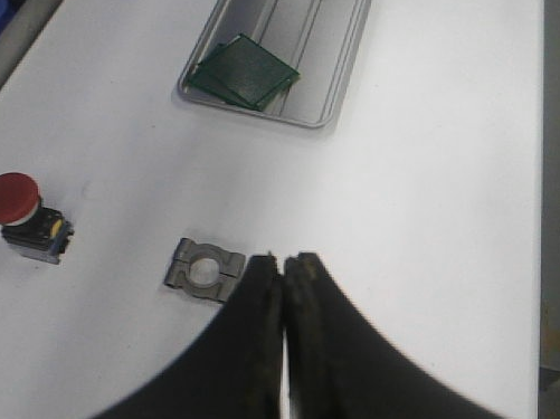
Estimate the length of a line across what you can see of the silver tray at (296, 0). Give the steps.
Actual span: about 15.1 cm
Opposite edges: (210, 15), (356, 48)
Span in the image = sqrt((356 - 210)^2 + (48 - 15)^2) = 150 px
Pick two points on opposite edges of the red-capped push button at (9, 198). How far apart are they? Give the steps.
Actual span: about 3.5 cm
Opposite edges: (9, 173), (9, 224)
Span in the image = 224 - 173 = 51 px
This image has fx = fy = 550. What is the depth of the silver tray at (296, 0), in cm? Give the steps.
Distance = focal length * actual span / span in the image = 550 * 15.1 / 150 = 55.4 cm
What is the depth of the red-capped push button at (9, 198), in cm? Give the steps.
Distance = focal length * actual span / span in the image = 550 * 3.5 / 51 = 37.7 cm
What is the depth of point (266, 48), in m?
0.537
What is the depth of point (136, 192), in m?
0.453
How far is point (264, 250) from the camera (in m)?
0.425
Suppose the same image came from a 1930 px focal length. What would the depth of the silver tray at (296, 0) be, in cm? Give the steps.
Distance = focal length * actual span / span in the image = 1930 * 15.1 / 150 = 194.3 cm
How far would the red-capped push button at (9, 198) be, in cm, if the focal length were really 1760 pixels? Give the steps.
Distance = focal length * actual span / span in the image = 1760 * 3.5 / 51 = 120.8 cm
